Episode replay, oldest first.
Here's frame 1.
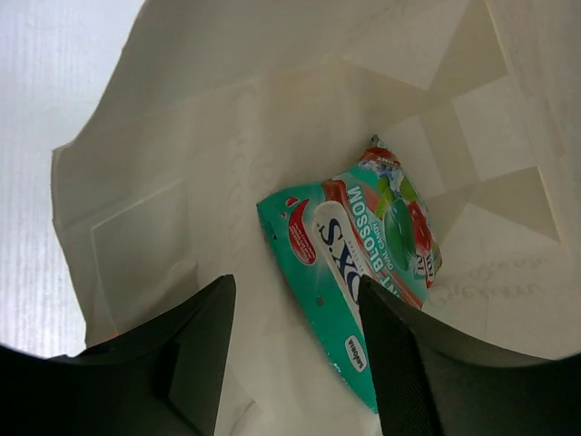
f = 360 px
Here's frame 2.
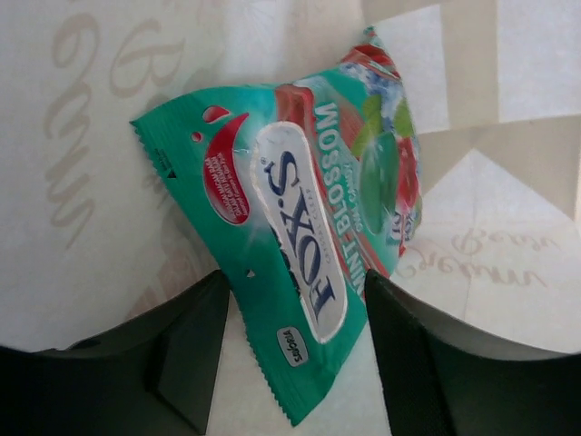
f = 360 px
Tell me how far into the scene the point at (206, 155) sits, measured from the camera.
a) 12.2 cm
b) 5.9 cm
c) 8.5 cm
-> a
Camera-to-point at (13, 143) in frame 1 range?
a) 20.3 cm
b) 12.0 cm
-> a
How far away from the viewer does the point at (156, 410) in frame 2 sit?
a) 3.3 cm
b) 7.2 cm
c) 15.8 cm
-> b
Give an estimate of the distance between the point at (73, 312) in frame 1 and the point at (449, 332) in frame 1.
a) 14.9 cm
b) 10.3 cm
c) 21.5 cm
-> c
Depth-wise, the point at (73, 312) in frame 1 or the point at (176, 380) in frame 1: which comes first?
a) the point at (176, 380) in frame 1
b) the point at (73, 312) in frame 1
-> a
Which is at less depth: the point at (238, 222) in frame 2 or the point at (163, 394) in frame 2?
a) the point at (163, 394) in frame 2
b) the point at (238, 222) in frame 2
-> a
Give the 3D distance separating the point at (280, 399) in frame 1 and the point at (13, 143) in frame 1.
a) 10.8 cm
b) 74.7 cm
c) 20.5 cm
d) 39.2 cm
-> c
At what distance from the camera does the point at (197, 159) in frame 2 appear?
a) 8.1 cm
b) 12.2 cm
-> b
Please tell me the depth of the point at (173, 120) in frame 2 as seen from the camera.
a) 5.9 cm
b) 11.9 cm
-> b
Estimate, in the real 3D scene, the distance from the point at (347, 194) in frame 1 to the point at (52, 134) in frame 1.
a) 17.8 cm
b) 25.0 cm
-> a
